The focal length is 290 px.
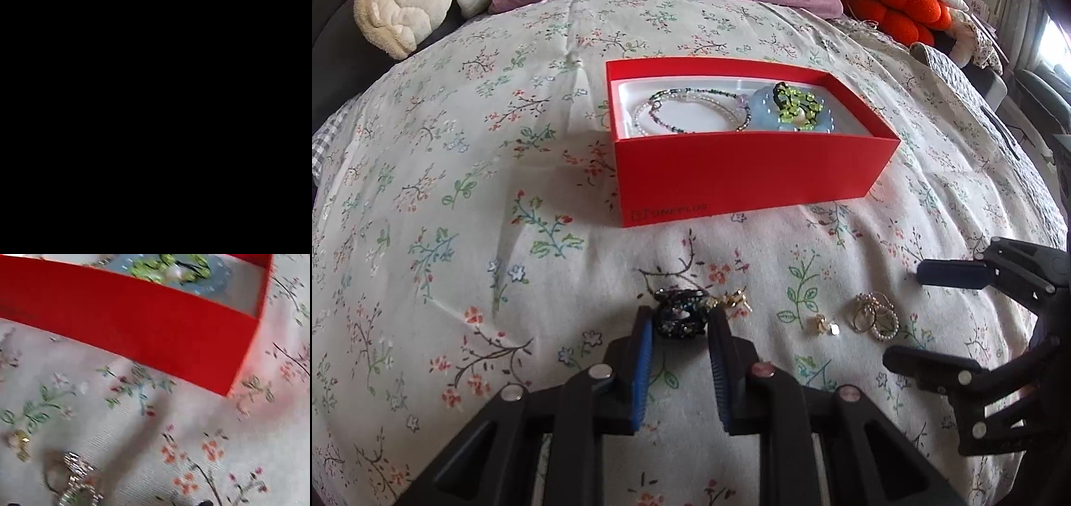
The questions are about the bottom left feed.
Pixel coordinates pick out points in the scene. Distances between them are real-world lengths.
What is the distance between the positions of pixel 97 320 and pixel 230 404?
3.44 inches

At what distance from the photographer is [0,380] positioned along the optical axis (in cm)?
15.7

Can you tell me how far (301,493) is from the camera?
12.6 cm

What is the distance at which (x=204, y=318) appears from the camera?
13.2cm

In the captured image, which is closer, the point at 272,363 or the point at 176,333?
the point at 176,333

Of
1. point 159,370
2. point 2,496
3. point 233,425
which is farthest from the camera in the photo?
point 159,370

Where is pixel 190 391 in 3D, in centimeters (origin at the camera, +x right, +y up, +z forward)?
(2.0, -0.6, 15.9)

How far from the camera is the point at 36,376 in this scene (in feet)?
0.523

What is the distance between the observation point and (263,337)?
0.199 meters

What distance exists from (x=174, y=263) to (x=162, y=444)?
111 millimetres

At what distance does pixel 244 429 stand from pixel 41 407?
10.9 centimetres

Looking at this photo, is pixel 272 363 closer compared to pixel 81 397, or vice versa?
pixel 81 397

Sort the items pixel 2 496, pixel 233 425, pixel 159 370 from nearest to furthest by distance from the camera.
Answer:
pixel 2 496 → pixel 233 425 → pixel 159 370

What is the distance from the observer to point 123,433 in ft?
0.461

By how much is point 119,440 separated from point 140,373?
1.73 inches

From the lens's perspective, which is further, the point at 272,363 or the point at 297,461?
the point at 272,363

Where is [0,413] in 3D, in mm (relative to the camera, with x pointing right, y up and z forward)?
(-86, -16, 145)

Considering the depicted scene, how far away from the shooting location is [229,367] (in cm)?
14.6

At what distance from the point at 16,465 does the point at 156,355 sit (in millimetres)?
95

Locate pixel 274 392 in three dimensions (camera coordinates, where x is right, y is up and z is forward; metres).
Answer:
(0.072, -0.005, 0.165)

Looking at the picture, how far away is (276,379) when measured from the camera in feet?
0.570

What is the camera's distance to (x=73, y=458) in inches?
5.19

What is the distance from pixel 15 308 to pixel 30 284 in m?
0.031
